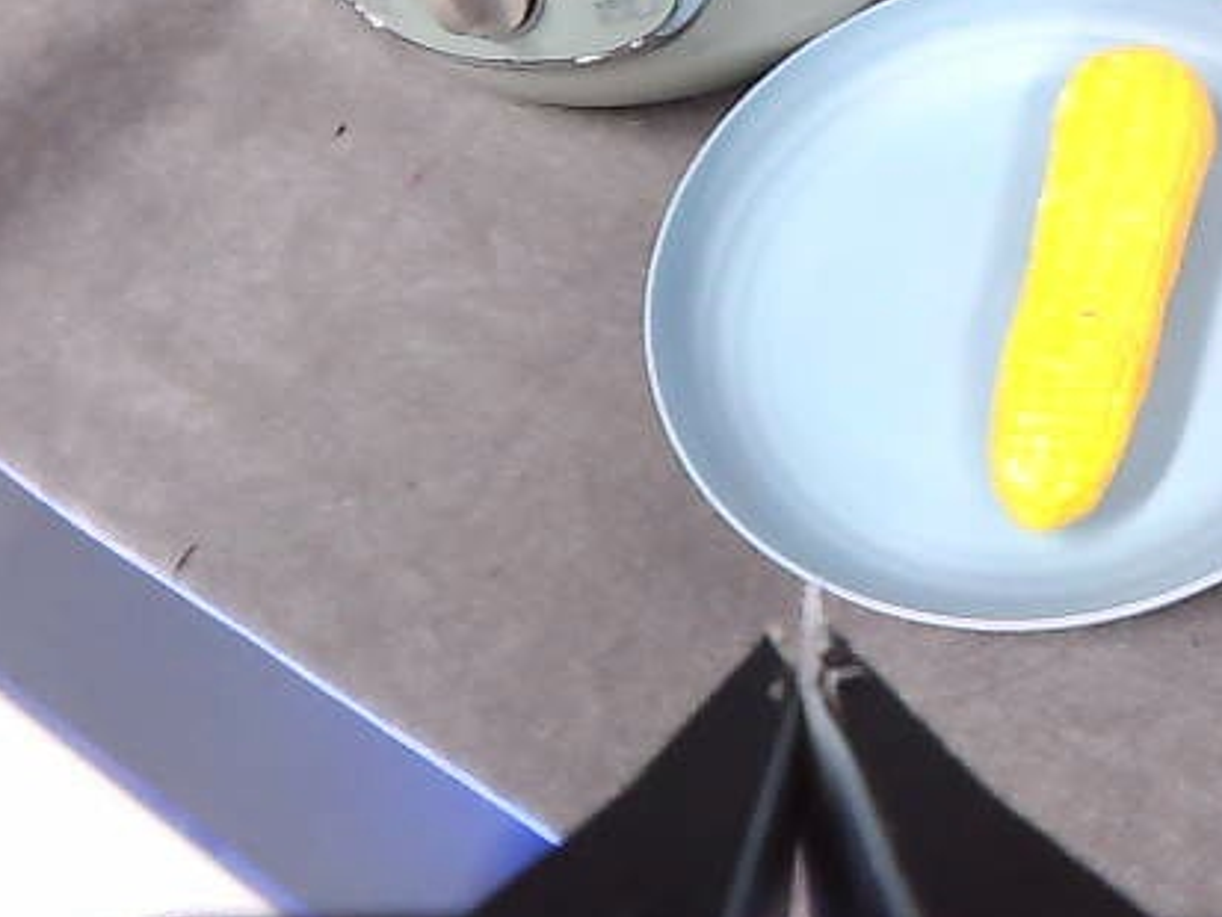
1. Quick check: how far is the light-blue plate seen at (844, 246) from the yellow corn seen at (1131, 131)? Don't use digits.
Nine centimetres
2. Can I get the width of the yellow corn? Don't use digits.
Three centimetres
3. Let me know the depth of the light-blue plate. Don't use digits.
Thirty-eight centimetres
